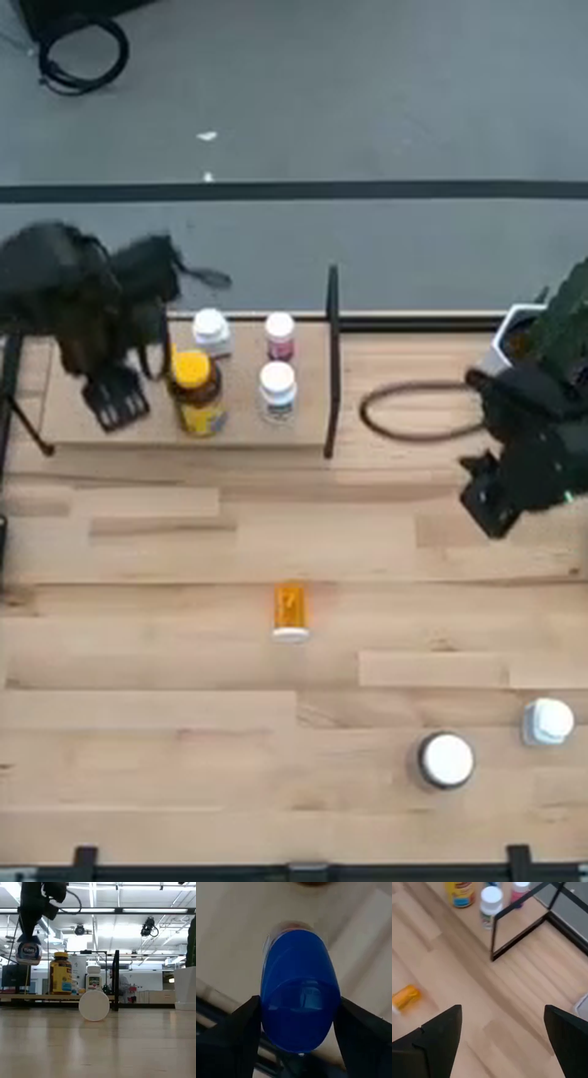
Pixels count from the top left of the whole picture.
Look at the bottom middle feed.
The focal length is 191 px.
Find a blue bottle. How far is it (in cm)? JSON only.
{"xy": [298, 1004], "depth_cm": 8.9}
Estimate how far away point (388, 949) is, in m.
0.293
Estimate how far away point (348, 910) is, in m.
0.281
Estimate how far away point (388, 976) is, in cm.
30.7
